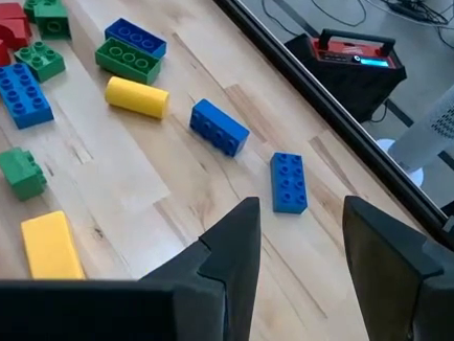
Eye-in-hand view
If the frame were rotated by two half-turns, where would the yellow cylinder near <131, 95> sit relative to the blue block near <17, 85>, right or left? right
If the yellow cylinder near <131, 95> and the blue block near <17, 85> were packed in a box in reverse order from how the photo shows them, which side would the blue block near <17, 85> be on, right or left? right
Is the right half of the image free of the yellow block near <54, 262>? yes
